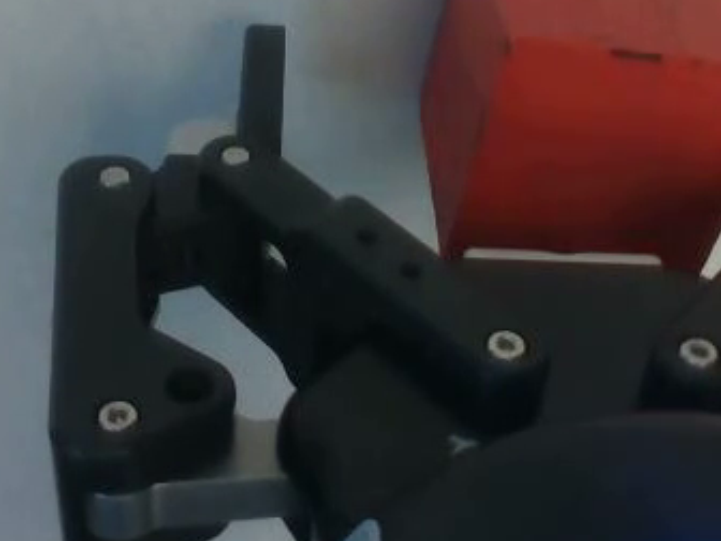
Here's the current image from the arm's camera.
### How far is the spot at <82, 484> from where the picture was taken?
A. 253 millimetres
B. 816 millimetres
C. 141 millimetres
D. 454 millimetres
C

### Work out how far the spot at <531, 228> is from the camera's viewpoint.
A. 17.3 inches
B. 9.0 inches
B

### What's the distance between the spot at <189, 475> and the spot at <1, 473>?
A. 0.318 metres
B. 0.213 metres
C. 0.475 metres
B

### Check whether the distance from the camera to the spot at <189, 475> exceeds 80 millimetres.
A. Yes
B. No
A

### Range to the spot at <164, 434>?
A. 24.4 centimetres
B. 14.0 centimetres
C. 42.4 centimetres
B

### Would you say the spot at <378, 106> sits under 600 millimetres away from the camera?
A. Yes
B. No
A

